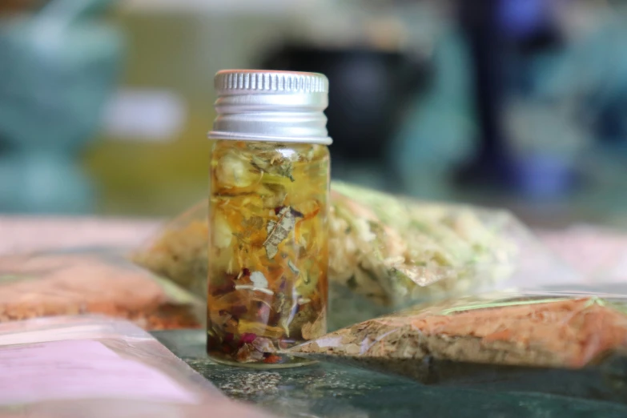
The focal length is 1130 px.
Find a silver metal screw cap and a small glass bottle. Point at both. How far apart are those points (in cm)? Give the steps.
Silver metal screw cap: at (271, 106), depth: about 21.0 cm
Small glass bottle: at (267, 217), depth: about 21.1 cm
Offset in the image plane: about 2.1 cm
Depth offset = 21.1 - 21.0 = 0.1 cm
Total distance = sqrt(offset in the image plane^2 + depth offset^2) = sqrt(2.1^2 + 0.1^2) = 2.1 cm
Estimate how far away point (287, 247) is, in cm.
21.3
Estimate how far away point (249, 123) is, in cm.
21.1
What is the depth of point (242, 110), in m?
0.211
